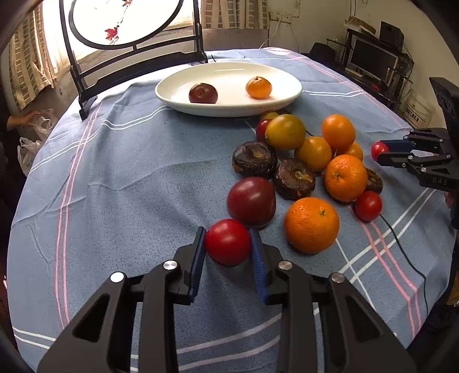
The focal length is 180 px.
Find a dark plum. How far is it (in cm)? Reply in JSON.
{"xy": [202, 93], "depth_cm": 21.1}
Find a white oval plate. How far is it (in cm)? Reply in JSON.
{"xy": [229, 110], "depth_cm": 19.6}
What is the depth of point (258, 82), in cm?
24.0
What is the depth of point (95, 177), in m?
0.164
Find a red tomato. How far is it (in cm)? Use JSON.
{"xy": [227, 242], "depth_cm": 10.5}
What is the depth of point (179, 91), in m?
0.286
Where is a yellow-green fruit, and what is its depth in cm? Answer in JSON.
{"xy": [284, 132], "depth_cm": 15.4}
